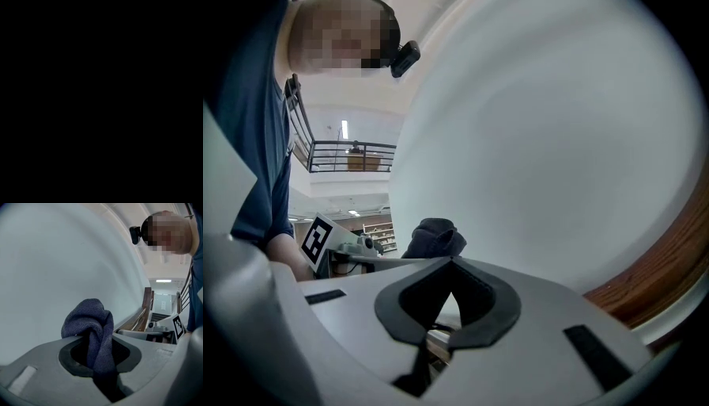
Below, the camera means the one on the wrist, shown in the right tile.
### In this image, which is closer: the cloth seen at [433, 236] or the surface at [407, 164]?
The cloth seen at [433, 236].

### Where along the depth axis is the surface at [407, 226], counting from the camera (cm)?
66.1 centimeters.

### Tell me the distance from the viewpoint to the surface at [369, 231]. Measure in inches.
201.0 inches.

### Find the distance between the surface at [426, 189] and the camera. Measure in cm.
45.5 centimeters.

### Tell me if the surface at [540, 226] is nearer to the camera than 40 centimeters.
Yes.

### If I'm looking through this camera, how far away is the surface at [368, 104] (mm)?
2500 millimeters.

